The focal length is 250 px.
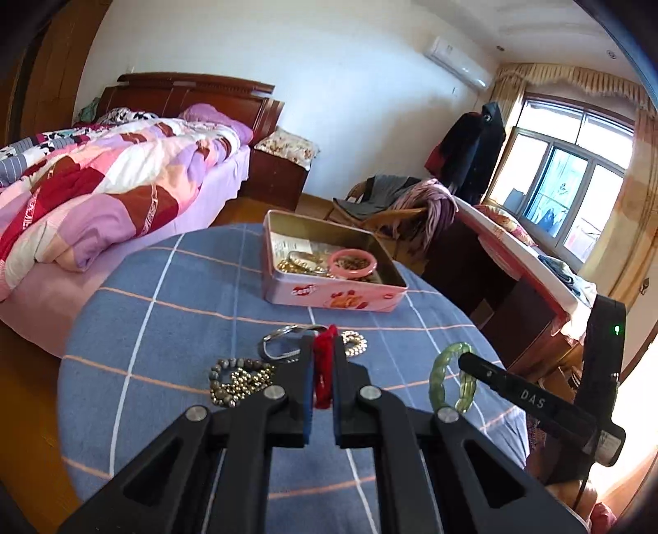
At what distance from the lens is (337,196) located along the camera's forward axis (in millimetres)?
2485

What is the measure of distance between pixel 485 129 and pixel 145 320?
2.578 metres

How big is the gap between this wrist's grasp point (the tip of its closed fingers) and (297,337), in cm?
13.5

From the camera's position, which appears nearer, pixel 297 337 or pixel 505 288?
pixel 297 337

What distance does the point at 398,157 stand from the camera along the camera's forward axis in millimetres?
2288

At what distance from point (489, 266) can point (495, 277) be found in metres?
0.141

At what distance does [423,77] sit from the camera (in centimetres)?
179.8

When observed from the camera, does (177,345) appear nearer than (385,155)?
Yes

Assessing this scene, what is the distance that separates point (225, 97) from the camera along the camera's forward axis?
5.436ft

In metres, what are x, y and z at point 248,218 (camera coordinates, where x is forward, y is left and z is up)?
(1.778, 0.538, 0.453)

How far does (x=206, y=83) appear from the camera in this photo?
1567mm

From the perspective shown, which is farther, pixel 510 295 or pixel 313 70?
pixel 313 70

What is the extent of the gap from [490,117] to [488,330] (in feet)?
6.618

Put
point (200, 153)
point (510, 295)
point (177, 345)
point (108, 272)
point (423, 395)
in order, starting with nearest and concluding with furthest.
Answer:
point (177, 345), point (423, 395), point (108, 272), point (200, 153), point (510, 295)

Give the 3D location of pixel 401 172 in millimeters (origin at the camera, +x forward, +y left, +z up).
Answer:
(2382, -845, 1130)

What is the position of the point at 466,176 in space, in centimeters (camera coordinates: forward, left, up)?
(184.3, -129.4, 92.0)

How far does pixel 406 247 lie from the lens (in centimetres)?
142.7

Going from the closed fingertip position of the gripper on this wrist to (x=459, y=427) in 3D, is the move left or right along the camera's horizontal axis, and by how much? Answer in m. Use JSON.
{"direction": "right", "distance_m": 0.039}

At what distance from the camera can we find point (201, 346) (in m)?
0.206

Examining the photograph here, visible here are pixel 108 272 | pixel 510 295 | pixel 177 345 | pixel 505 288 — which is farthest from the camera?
pixel 505 288

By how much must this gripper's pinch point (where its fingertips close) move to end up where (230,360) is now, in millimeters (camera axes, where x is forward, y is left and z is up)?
(70, 78, -35)

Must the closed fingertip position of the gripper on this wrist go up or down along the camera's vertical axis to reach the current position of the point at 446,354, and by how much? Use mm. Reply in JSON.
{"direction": "down", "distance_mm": 29}

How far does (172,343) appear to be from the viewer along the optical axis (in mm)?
192

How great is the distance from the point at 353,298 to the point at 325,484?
22.4 centimetres

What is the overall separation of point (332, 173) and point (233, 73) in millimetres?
1446

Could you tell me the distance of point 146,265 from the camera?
241mm

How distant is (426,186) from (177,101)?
2194mm
